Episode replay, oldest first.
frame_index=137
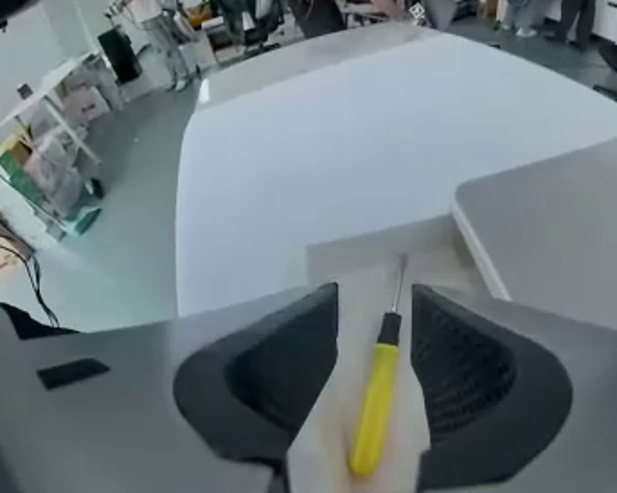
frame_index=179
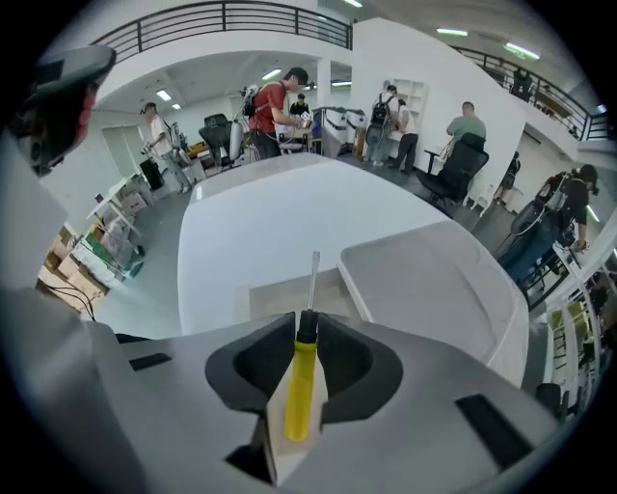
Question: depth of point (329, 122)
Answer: 2.55 meters

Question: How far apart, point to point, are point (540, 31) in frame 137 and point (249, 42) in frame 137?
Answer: 3.18 meters

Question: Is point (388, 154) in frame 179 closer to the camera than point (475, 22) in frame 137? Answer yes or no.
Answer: no

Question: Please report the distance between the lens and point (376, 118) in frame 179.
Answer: 2.15 meters

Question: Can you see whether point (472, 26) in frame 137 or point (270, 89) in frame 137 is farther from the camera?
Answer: point (472, 26) in frame 137

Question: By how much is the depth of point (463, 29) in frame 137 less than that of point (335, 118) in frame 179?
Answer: 0.47 meters

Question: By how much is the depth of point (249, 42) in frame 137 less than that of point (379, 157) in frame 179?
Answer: 0.55 meters

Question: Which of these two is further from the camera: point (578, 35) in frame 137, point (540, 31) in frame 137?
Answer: point (540, 31) in frame 137

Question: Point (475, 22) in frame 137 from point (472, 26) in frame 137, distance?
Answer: 0.17 meters

